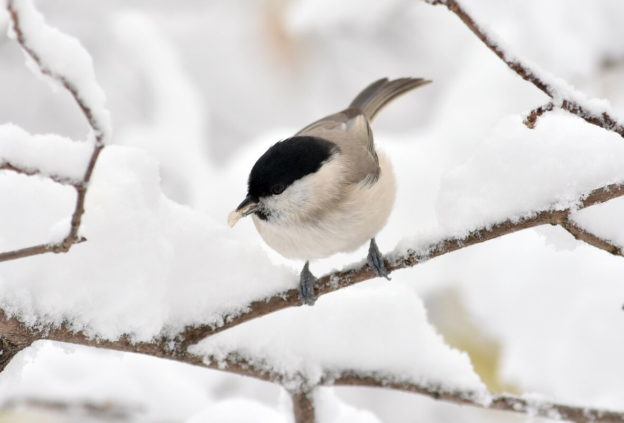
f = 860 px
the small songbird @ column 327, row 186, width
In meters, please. It's about 0.054 meters across.
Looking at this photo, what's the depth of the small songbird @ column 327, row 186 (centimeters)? Around 33.6 centimeters.
